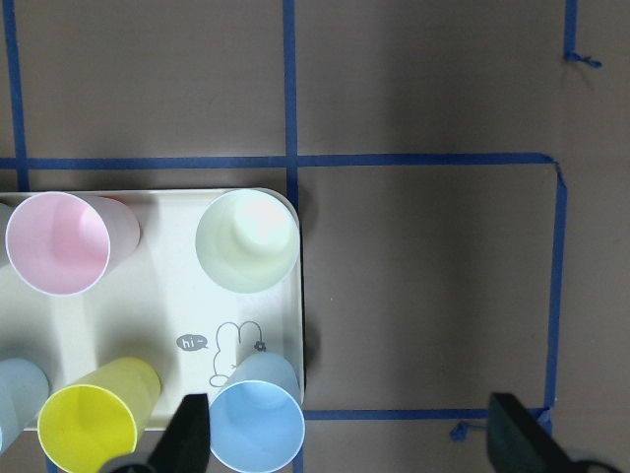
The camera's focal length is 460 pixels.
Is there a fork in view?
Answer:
No, there is no fork in view.
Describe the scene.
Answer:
Several pastel and yellow cups sit on and around a white tray with a cartoon drawing on it. The tray is on a grey-brown surface marked with lines of blue tape. Dark gripper fingers show at the bottom edge.
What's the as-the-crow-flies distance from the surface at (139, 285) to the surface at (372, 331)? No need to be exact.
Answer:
That's roughly 22 centimetres.
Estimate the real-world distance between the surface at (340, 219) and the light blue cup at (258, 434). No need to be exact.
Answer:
Approximately 20 centimetres.
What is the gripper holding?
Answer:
The gripper isn't holding anything; its dark fingers are spread wide apart.
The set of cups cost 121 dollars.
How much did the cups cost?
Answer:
The set of cups cost 121 dollars.
